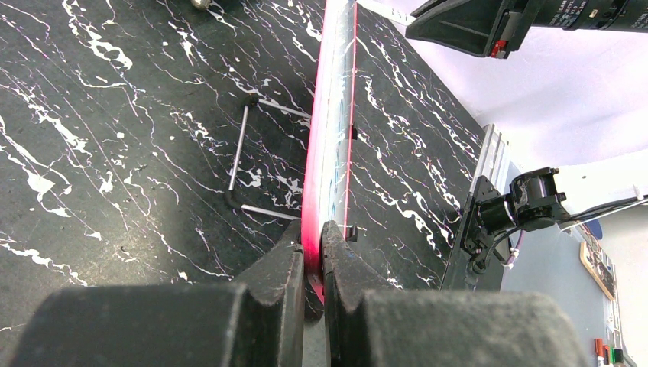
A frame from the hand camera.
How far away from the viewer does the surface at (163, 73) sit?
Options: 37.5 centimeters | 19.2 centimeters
37.5 centimeters
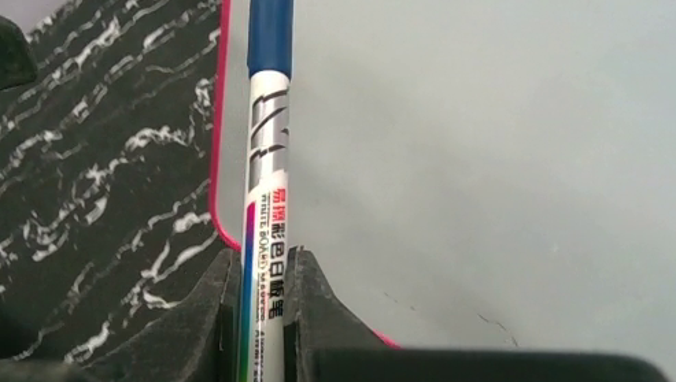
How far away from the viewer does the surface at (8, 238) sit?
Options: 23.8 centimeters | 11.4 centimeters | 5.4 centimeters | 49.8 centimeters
49.8 centimeters
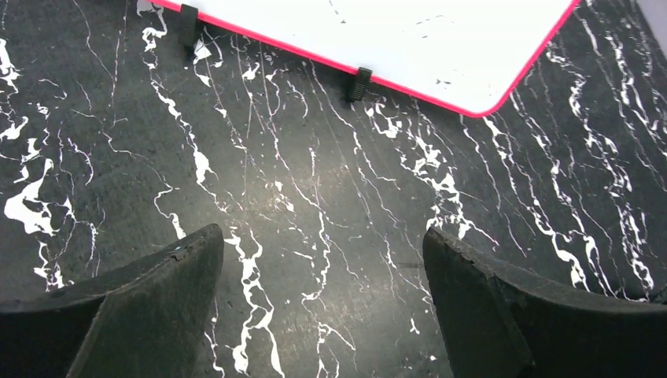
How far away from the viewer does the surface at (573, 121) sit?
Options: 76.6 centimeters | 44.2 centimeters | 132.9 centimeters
44.2 centimeters
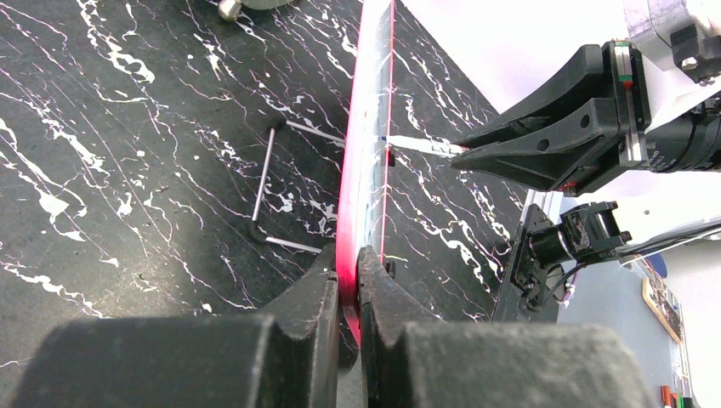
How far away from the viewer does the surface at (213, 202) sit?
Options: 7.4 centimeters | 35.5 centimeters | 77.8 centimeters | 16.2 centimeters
35.5 centimeters
